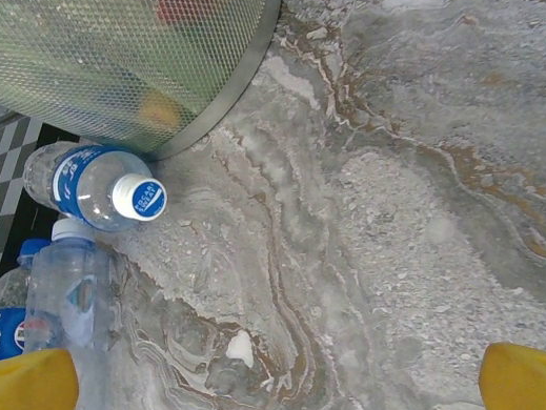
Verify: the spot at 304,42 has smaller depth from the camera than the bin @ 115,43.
No.
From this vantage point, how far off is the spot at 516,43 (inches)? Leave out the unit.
7.4
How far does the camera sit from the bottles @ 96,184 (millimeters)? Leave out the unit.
279
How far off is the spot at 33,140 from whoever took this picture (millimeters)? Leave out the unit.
435
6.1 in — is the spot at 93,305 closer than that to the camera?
No.
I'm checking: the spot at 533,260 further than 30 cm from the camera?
No.
